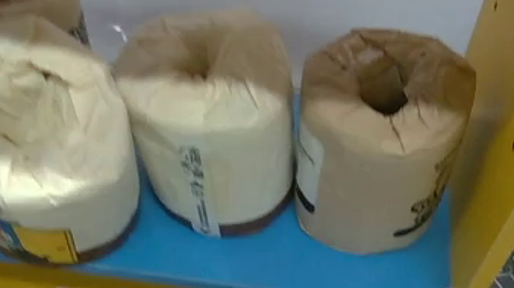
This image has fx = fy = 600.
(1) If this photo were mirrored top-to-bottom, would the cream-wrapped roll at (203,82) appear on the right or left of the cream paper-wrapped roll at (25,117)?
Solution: right
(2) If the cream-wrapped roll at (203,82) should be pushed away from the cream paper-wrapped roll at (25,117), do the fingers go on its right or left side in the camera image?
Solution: left
